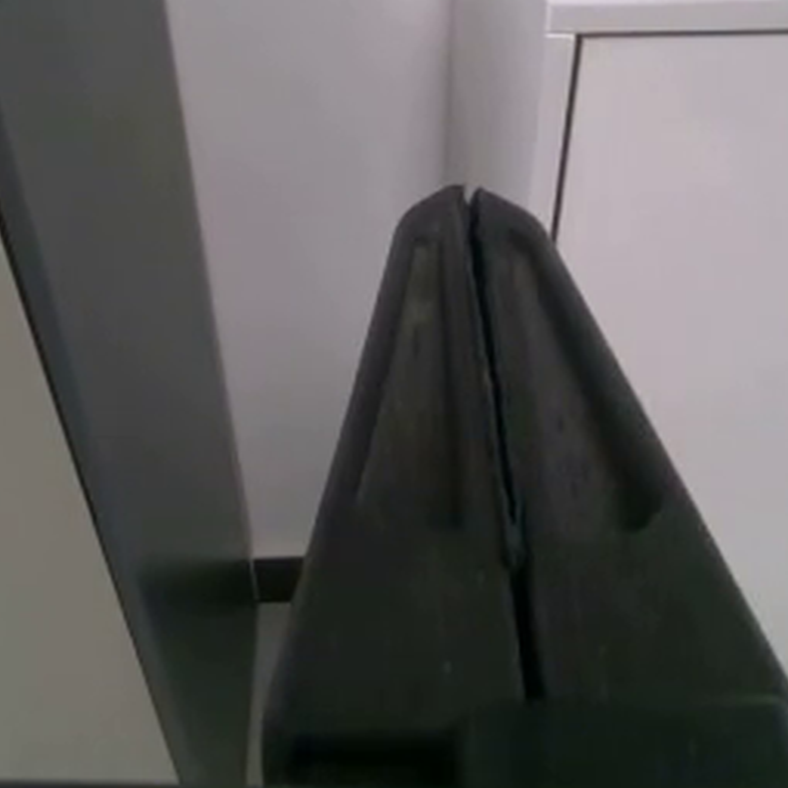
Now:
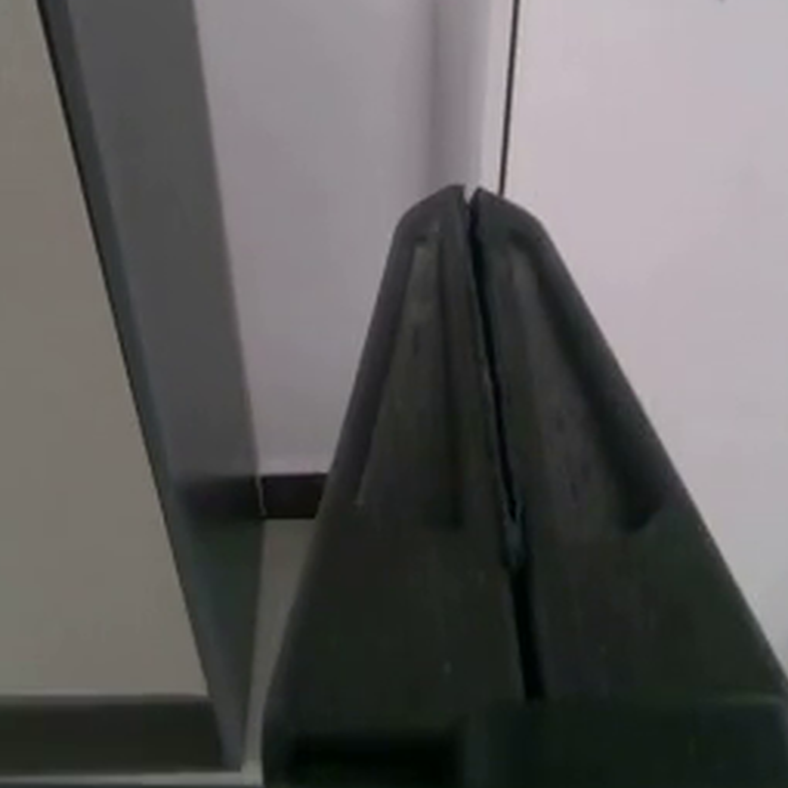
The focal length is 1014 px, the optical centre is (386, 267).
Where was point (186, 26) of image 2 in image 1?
[168, 99]
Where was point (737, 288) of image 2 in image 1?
out of view
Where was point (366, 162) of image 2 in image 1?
[370, 238]
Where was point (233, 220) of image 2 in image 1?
[223, 299]
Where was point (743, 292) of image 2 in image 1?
out of view
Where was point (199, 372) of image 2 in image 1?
[184, 486]
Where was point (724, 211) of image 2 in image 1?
out of view
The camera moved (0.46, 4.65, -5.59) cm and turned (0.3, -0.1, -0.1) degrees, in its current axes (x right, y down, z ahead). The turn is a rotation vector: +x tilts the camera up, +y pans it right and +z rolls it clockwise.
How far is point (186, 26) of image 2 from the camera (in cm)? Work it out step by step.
In image 1: (168, 99)
Lens distortion: small
Corrected for the turn = (168, 99) rotated by (-0.3, 0.1, 0.1) degrees = (170, 104)
Shift in y = 104 - 26 = 78 px
Pixels from centre = 104 - 267 = -163 px
Depth = (focal length * move down - pixels from centre * move ahead) / shift = (1014 * 4.65 - (-163) * (-5.59)) / 78 = (4715.1 - 911.17) / 78 = 3803.93 / 78 = 48.8 cm
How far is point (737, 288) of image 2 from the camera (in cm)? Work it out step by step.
In image 1: out of view, so can't triangulate
Estimated depth ≈ 36.0 cm
